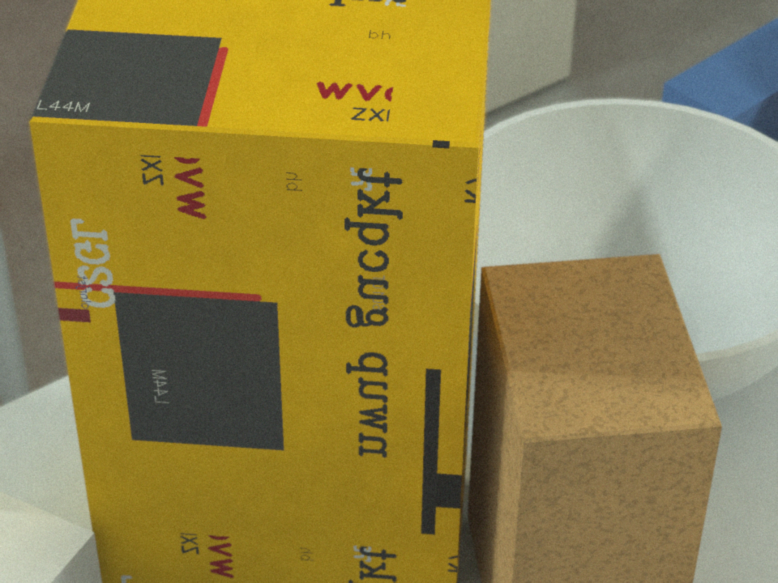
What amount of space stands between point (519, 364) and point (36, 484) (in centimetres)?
17.1

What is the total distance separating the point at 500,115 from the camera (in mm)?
2213

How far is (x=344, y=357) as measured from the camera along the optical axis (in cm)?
42.6

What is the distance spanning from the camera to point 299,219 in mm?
399

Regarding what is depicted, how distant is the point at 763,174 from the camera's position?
57.5cm

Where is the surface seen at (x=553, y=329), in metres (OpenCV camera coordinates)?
(0.040, 0.009, 0.435)

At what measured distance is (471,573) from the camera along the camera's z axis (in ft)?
1.642

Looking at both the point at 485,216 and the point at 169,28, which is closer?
the point at 169,28

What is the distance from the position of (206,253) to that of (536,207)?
205mm

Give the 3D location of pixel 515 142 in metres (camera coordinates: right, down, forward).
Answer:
(0.041, -0.048, 0.581)

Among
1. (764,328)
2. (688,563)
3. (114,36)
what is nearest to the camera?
(114,36)

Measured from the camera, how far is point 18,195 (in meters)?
2.087

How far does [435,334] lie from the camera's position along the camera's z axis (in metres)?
0.418

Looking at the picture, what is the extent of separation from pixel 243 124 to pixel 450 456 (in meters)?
0.107

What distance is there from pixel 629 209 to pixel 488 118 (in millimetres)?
1622

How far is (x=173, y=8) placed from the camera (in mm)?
420

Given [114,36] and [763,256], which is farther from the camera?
[763,256]

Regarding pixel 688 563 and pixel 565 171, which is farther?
pixel 565 171

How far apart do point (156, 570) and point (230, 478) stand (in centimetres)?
4.5

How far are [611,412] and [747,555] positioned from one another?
11.5cm

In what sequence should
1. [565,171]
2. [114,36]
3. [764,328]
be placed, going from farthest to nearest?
[565,171] → [764,328] → [114,36]

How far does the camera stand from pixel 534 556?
0.435 metres

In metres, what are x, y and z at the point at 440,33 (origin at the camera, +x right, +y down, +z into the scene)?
(0.012, -0.059, 0.413)
